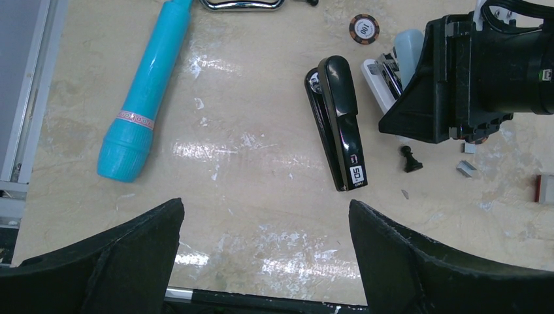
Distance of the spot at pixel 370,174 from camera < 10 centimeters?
No.
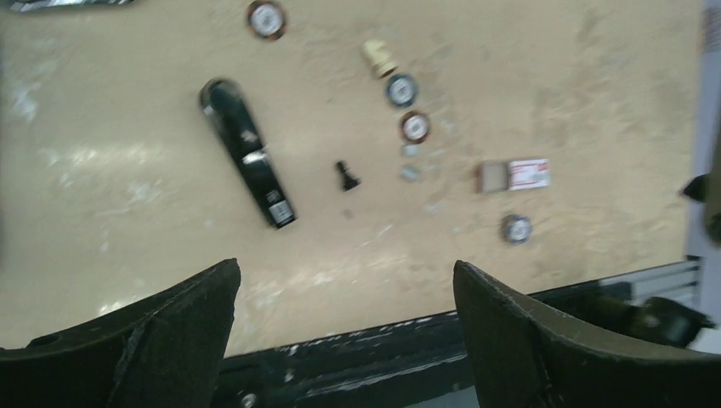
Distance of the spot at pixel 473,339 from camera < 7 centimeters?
No.
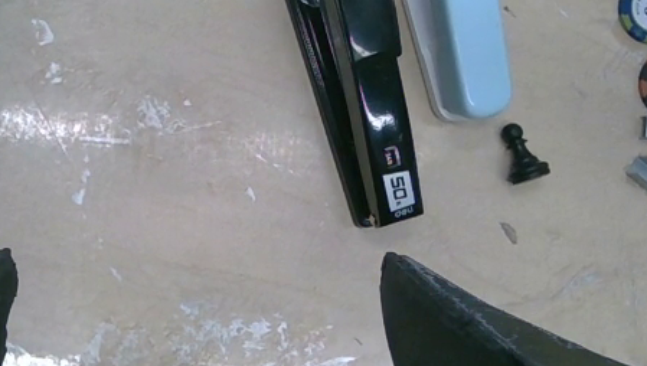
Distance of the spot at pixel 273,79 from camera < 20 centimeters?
No.
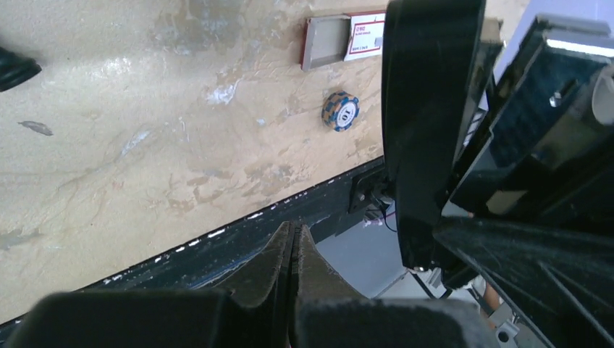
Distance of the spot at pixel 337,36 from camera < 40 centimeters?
Yes.
